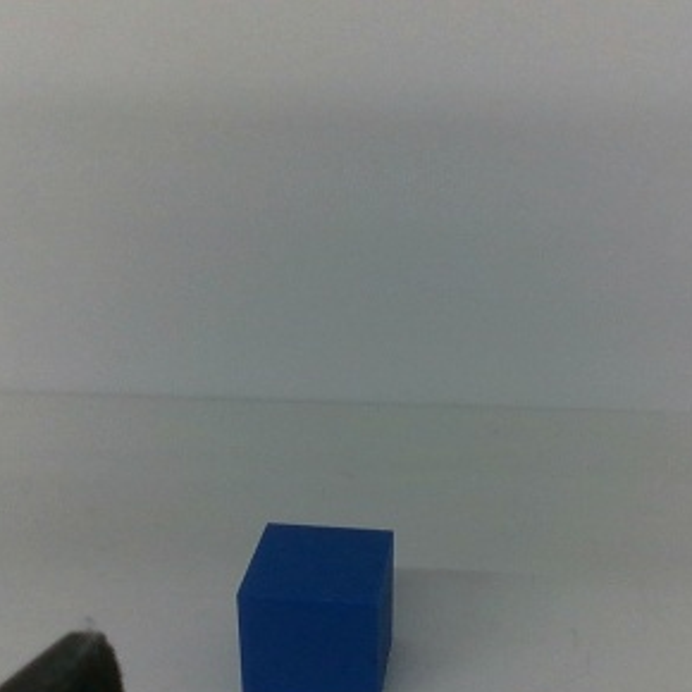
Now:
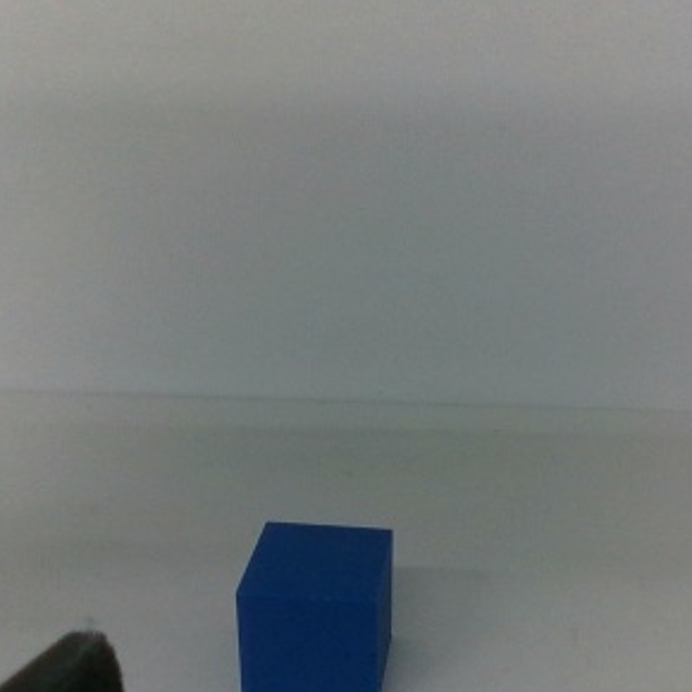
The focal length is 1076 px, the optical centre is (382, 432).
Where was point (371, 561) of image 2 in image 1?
[372, 563]
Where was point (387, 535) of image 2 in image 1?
[388, 537]
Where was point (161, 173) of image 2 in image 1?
[161, 173]
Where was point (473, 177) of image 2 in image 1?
[474, 178]
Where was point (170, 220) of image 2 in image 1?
[171, 220]
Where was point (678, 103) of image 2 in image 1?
[679, 104]
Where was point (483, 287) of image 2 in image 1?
[483, 288]
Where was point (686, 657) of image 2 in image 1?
[686, 658]
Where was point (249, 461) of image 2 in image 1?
[250, 462]
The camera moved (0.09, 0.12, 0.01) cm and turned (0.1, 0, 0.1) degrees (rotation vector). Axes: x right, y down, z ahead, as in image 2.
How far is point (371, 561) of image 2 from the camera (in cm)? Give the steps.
Same point in image 1: (372, 563)
Lens distortion: small
Without the rotation = (372, 563) rotated by (-0.1, 0, -0.1) degrees = (372, 565)
Parallax in y = 565 − 561 = 4 px, too small to triangulate
Depth ≈ 39.6 cm
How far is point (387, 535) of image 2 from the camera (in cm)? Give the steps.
Same point in image 1: (388, 537)
Lens distortion: small
Without the rotation = (388, 537) rotated by (-0.1, 0, -0.1) degrees = (388, 539)
Parallax in y = 539 − 535 = 4 px, too small to triangulate
Depth ≈ 41.3 cm
